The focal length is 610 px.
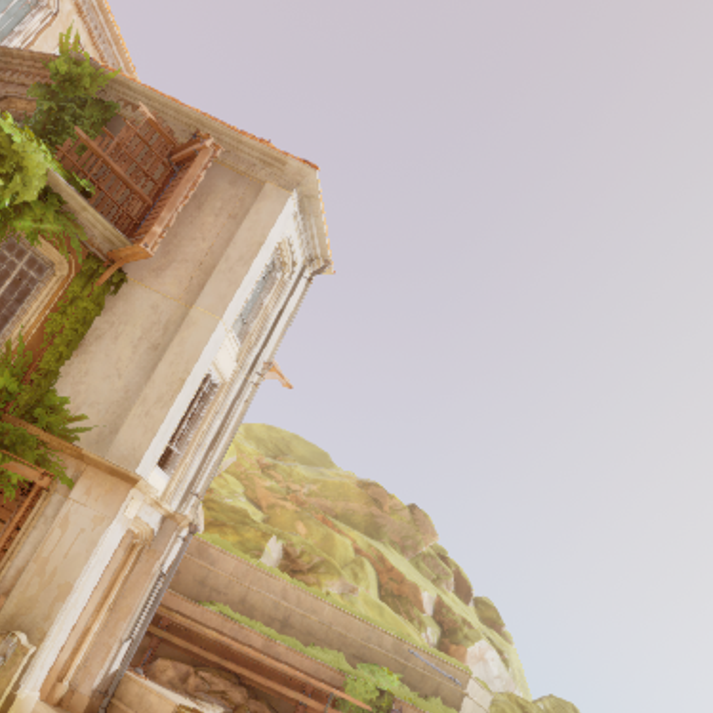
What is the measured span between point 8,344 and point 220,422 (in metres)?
5.21

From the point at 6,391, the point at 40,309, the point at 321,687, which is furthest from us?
the point at 321,687

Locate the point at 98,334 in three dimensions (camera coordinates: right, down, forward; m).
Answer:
(-5.58, -0.45, 12.61)

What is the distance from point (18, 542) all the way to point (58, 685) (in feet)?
11.4

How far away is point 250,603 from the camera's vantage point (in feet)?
53.8

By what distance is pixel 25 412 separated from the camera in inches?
452

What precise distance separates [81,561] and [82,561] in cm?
4

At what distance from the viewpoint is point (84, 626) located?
481 inches

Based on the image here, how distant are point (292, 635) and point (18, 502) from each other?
8910mm

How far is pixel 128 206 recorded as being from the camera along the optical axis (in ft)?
44.3

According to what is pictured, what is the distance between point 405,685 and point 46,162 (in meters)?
15.9

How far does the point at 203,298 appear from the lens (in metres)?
13.4

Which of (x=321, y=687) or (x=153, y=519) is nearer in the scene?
(x=153, y=519)

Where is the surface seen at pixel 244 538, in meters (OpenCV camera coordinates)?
(-4.00, 6.39, 20.67)

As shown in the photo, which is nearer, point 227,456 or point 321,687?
point 321,687

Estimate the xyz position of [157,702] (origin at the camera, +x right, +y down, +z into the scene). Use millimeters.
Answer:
(-4187, 7198, 11920)

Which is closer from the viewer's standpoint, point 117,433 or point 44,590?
point 44,590

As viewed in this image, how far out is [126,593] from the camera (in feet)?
42.0

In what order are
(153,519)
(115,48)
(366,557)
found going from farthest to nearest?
1. (366,557)
2. (115,48)
3. (153,519)

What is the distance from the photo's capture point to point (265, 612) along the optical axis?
16.5m

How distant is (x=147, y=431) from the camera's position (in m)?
11.9

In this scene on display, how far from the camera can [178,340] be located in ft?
42.2

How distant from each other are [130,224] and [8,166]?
111 inches
